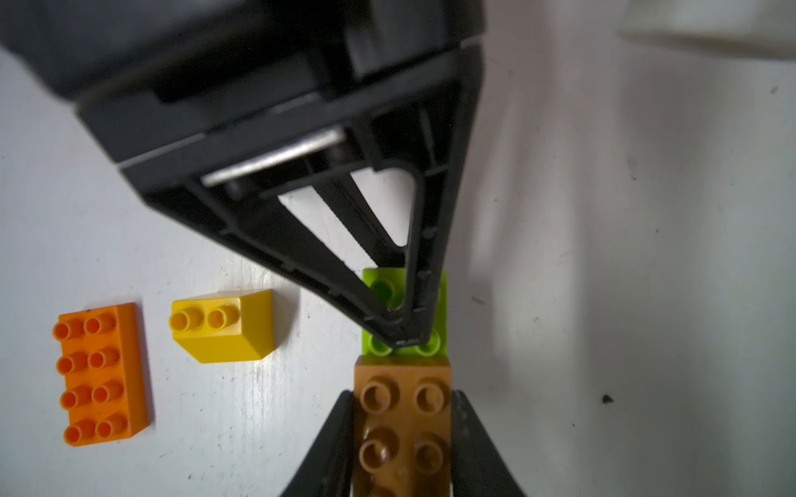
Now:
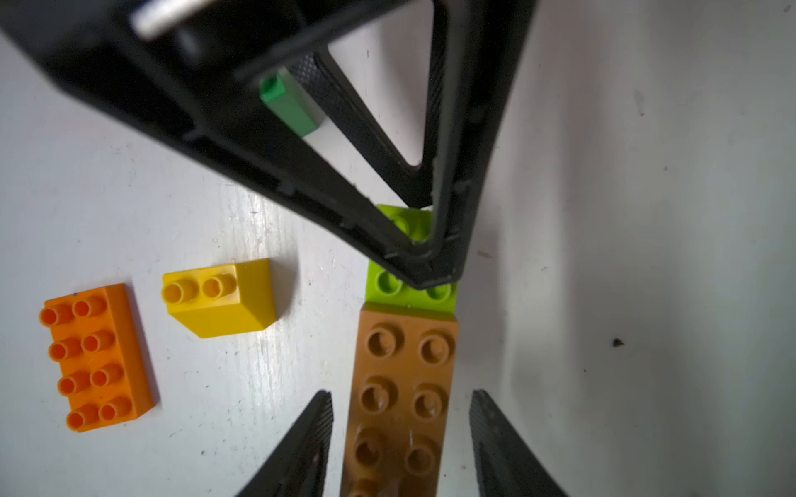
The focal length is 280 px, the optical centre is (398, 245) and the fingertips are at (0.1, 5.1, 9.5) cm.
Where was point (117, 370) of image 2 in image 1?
[118, 388]
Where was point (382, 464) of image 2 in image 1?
out of view
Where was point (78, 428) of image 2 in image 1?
[74, 442]
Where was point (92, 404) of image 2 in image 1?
[90, 419]
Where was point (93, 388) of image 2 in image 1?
[93, 404]
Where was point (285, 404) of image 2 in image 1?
[275, 434]
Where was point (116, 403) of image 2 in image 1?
[112, 420]
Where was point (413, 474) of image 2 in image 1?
out of view
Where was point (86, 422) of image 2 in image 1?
[82, 437]
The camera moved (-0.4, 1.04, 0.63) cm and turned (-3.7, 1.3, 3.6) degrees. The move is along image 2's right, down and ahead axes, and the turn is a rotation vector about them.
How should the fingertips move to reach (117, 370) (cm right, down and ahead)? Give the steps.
Same point in image 1: (118, 388)
Lens distortion: small, but non-square pixels can throw off triangulation
Depth ≈ 13.7 cm
Right of the camera ≈ -13.8 cm
Down from the camera ≈ 5.7 cm
Offset = (right, down, depth) - fingertips = (-13.8, 5.7, 13.7) - (0.1, 5.1, 9.5) = (-13.9, 0.6, 4.2) cm
Between the fingers? no
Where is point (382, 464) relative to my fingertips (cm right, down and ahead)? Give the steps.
Same point in image 1: out of view, so can't triangulate
Depth ≈ 8.7 cm
Right of the camera ≈ -0.5 cm
Down from the camera ≈ 6.4 cm
Offset = (right, down, depth) - fingertips = (-0.5, 6.4, 8.7) - (0.1, 5.1, 9.5) = (-0.6, 1.3, -0.8) cm
Between the fingers? yes
